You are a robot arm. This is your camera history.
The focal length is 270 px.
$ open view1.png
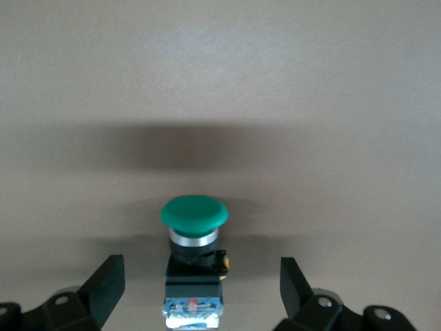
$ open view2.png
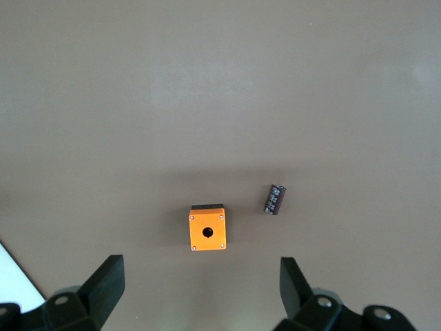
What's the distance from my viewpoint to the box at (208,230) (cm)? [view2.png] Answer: 55.3
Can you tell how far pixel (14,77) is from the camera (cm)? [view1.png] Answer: 15.2
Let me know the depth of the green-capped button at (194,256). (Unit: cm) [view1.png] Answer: 15.1
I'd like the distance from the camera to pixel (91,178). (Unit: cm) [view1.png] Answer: 16.7
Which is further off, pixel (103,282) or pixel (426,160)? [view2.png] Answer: pixel (426,160)
